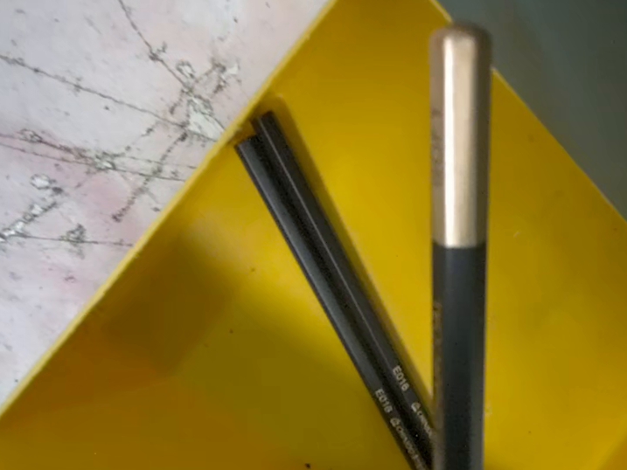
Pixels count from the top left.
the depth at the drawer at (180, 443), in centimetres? 18.0
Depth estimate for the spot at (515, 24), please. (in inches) 3.5
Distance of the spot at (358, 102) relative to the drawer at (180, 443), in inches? 4.2
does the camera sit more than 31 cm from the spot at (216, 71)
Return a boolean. False
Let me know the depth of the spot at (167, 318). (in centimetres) 20.1
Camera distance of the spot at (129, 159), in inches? 7.6
